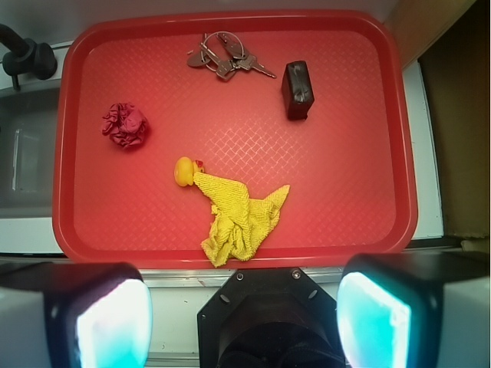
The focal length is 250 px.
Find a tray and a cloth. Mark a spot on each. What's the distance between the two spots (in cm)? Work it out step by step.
Tray: at (77, 152), depth ≈ 29.3 cm
Cloth: at (238, 218), depth ≈ 26.1 cm
Difference in the image plane ≈ 20.5 cm
Depth difference = 29.3 - 26.1 = 3.2 cm
Straight-line distance = sqrt(difference in the image plane^2 + depth difference^2) = sqrt(20.5^2 + 3.2^2) = 20.7 cm
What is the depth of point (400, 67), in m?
0.284
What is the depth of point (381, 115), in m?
0.290
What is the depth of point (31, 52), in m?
0.281
